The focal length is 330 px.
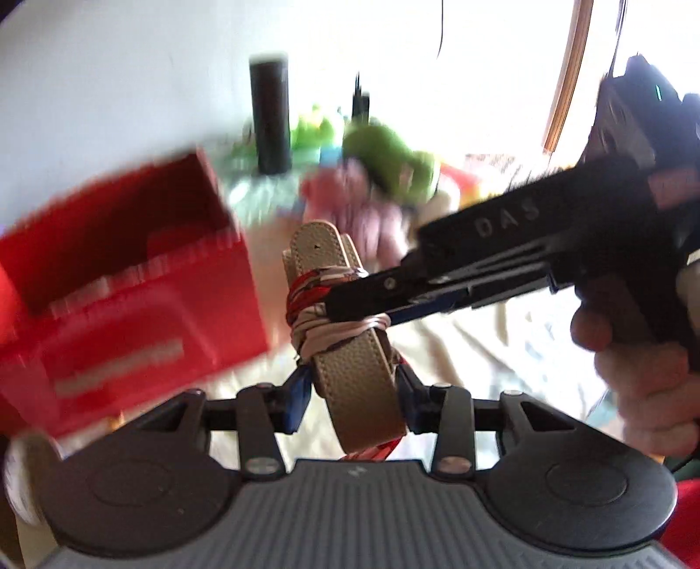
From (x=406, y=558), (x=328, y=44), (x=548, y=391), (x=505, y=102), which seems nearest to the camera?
(x=406, y=558)

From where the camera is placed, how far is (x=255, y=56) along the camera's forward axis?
517 millimetres

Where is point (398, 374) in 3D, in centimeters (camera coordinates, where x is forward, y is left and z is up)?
(11.3, -1.4, -2.9)

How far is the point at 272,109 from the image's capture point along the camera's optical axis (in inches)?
15.38

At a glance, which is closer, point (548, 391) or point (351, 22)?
point (548, 391)

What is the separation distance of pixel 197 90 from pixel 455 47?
643 millimetres

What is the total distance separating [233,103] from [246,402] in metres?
0.684

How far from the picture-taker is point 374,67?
64.0 cm

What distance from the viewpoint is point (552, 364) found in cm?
24.6

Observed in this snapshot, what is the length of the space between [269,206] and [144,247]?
157mm

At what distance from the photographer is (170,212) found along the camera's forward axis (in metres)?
0.281

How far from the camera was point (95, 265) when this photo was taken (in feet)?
0.848

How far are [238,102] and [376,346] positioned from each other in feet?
2.208

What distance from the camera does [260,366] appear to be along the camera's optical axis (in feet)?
0.746

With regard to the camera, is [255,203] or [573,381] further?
[255,203]

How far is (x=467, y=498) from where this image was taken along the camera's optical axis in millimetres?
49

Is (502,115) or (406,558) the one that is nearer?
(406,558)

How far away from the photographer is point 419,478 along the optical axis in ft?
0.183

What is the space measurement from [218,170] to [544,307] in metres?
0.471

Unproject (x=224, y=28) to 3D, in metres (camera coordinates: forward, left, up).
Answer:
(0.440, 0.263, 0.516)

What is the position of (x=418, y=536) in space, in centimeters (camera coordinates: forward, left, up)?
(4.1, -0.9, -3.9)

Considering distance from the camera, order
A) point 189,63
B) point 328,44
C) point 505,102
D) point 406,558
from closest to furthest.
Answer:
point 406,558 < point 189,63 < point 328,44 < point 505,102

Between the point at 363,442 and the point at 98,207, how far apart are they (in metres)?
0.313
